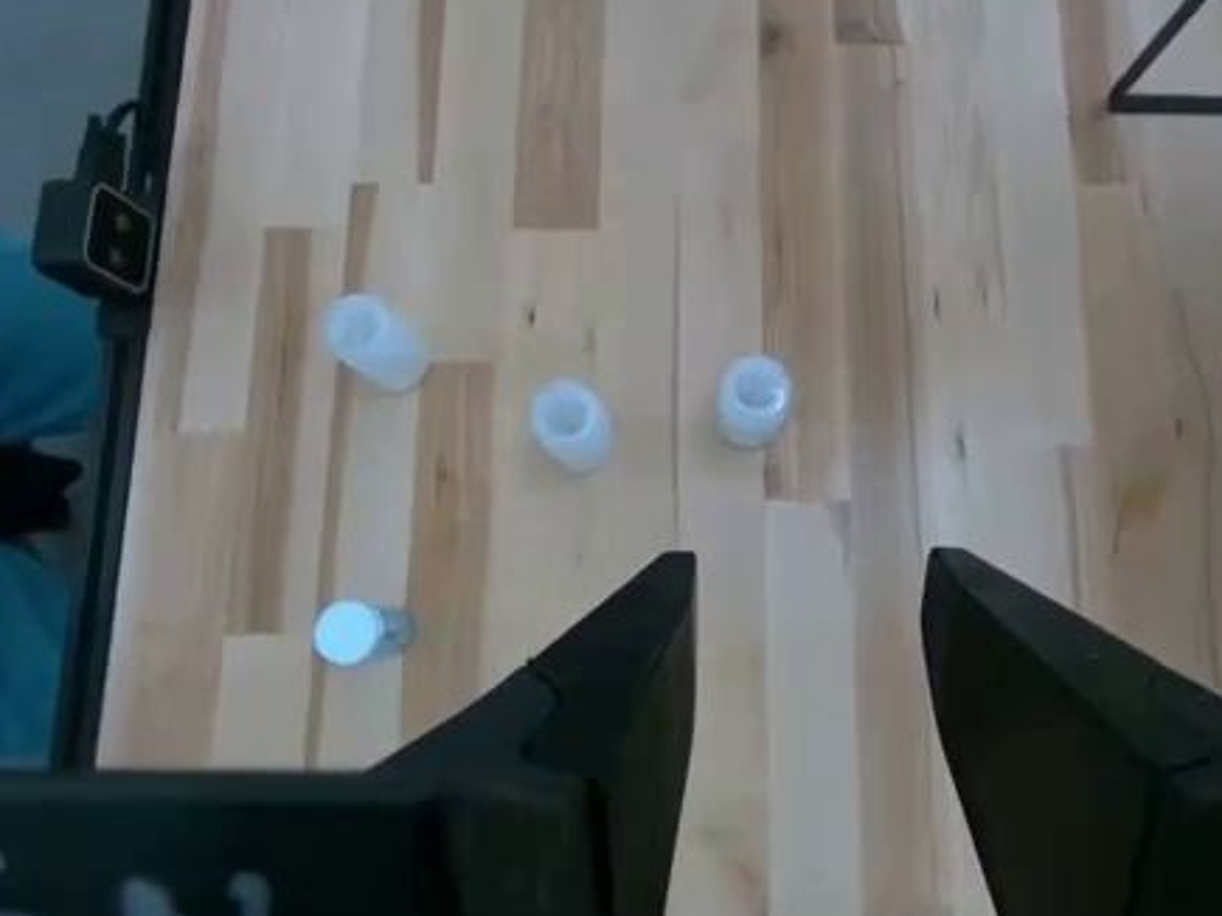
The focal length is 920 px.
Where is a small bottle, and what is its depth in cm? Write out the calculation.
Position in the image: (568, 417)
Opposite edges: (532, 425), (608, 425)
Size in the image = 608 - 532 = 76 px
Actual size ≈ 3.4 cm
Depth = focal length * actual size / size in the image = 920 * 3.4 / 76 = 41.2 cm
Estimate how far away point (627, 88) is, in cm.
51.2
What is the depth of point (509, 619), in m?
0.451
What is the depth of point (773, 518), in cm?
46.6
